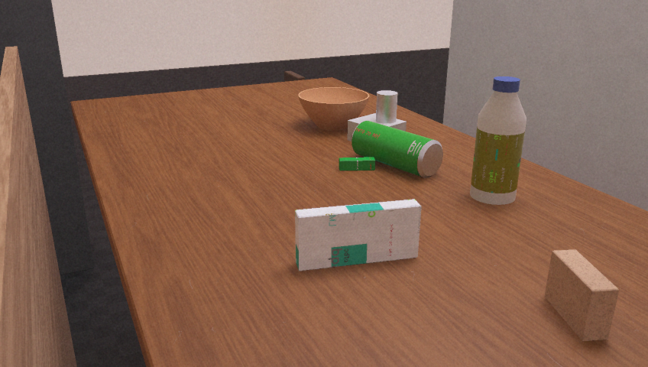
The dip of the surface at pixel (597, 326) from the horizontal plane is 90°.
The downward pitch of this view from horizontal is 22°.
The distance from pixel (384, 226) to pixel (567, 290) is 17.2cm.
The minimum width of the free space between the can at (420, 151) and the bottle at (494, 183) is 6.1cm.
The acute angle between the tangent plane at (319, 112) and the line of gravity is 28°.
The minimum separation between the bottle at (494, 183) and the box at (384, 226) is 16.3cm.
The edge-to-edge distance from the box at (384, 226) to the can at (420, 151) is 19.3cm.
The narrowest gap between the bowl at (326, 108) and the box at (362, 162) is 15.3cm.
